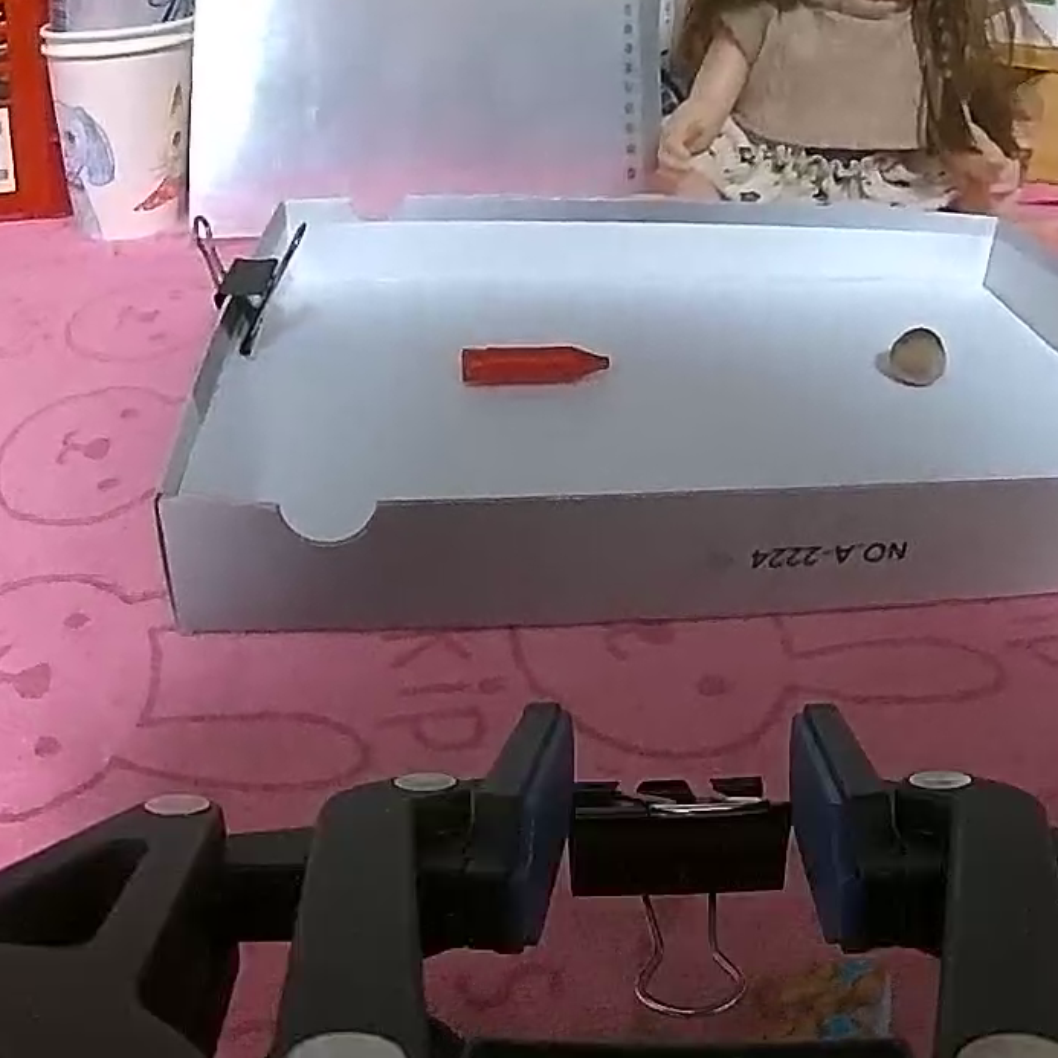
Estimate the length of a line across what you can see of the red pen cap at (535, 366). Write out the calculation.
Physical span: about 4.7 cm
Endpoints: (460, 366), (609, 366)
Apparent span = 609 - 460 = 149 px
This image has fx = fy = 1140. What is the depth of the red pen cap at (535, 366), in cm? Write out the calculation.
Depth = focal length * physical span / apparent span = 1140 * 4.7 / 149 = 36.0 cm
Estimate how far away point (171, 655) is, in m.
0.226
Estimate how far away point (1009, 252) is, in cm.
46.0
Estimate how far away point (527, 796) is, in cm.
10.5
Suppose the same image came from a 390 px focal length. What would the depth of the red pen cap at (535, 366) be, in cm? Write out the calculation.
Depth = focal length * physical span / apparent span = 390 * 4.7 / 149 = 12.3 cm
